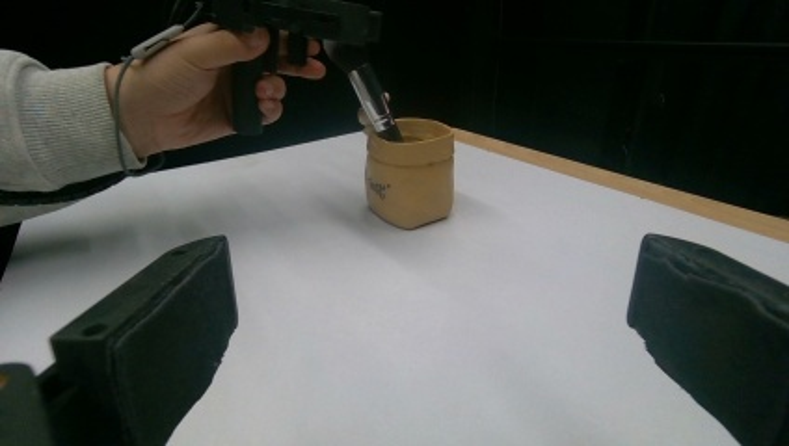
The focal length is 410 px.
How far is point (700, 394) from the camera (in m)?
0.073
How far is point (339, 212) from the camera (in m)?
0.380
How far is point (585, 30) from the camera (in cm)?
131.3
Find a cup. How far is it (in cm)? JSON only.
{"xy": [410, 168], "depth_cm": 32.2}
